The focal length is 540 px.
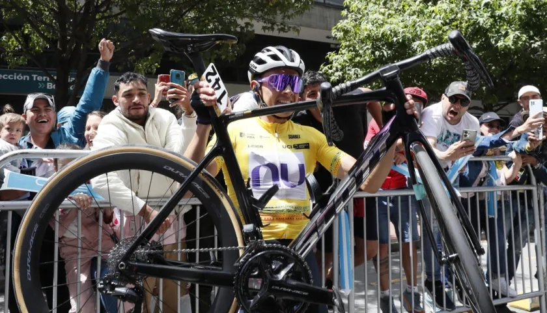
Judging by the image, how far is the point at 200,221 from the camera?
353 centimetres

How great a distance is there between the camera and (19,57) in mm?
12688

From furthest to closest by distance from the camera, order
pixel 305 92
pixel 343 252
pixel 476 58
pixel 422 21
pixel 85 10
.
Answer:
pixel 422 21 > pixel 85 10 > pixel 305 92 > pixel 343 252 > pixel 476 58

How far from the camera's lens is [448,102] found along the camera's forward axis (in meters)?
5.02

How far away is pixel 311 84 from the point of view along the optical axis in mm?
4688

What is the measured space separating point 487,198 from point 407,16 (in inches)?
391

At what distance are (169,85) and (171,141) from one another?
904 millimetres

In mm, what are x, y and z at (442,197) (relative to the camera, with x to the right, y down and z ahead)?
(723, 174, 2328)

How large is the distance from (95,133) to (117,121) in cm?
91

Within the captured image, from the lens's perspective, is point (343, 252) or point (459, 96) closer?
point (343, 252)

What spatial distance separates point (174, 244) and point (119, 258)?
61 cm

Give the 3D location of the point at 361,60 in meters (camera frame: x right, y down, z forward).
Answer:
(2.33, -2.52, 14.36)

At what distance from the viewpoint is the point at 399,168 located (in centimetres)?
423

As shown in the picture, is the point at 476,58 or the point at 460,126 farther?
the point at 460,126

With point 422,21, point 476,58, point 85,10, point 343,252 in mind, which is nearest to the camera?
point 476,58

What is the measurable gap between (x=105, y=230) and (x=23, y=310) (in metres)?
0.87

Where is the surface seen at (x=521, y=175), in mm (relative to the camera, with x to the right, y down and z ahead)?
(2560, 199, 5625)

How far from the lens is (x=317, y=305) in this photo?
2932 mm

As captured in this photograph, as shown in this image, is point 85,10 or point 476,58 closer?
point 476,58

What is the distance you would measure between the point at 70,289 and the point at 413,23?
12.0 m

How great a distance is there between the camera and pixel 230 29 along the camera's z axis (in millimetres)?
9961

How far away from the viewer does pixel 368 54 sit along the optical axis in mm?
14156

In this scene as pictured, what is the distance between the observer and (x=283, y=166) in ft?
9.86
